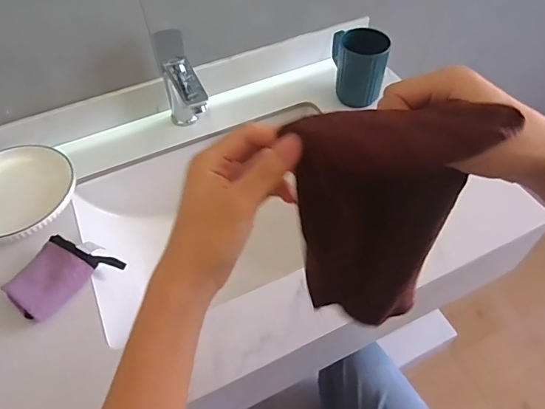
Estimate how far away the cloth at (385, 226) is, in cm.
33.6
